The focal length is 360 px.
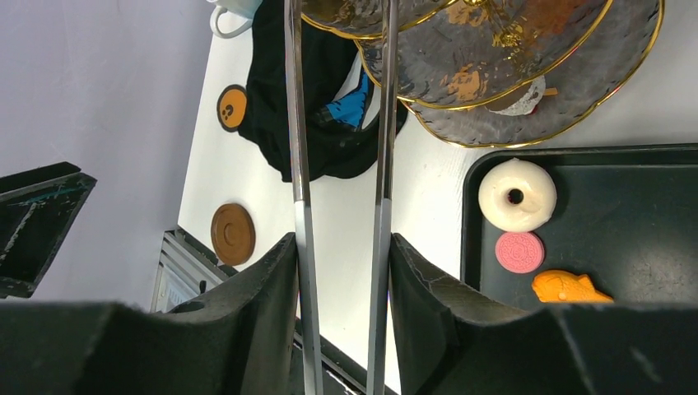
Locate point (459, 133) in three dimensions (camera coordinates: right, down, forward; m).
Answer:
(0.117, -0.068, 0.370)

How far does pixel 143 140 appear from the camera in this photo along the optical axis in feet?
2.19

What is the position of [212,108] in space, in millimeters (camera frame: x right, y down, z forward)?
(-249, -168, 656)

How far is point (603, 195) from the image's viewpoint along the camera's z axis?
0.32m

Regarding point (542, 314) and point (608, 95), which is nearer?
point (542, 314)

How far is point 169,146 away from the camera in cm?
70.9

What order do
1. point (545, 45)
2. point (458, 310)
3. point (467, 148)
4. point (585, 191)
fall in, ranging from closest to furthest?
point (458, 310)
point (545, 45)
point (585, 191)
point (467, 148)

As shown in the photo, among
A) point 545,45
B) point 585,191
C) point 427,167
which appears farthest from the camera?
point 427,167

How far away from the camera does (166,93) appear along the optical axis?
66.5 centimetres

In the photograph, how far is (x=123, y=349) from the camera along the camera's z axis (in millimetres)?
35

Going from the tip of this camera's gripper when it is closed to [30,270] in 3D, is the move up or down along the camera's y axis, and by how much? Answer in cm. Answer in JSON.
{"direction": "down", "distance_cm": 3.1}

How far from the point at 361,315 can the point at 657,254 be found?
1.051ft

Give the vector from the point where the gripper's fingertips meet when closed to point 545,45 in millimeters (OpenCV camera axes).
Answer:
(129, -116, 78)

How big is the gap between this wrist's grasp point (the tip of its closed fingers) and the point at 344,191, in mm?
339

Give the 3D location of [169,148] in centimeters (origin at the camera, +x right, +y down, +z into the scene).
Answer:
(-35.7, -10.1, 71.0)

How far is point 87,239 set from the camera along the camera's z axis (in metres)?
0.66

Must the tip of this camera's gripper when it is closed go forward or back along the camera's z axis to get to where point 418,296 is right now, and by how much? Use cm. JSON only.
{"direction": "back", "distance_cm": 6.7}

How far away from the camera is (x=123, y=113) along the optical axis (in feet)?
2.04

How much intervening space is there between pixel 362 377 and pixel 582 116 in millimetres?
403

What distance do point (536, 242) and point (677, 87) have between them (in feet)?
0.55

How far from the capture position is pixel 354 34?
18.0 cm

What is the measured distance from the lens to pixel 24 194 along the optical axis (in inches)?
8.95

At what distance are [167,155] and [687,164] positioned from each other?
2.522ft

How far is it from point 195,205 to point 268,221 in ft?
0.68

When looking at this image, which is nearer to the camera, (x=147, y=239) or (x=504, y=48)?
(x=504, y=48)

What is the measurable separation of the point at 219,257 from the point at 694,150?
63.0cm

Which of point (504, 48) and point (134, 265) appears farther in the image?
point (134, 265)
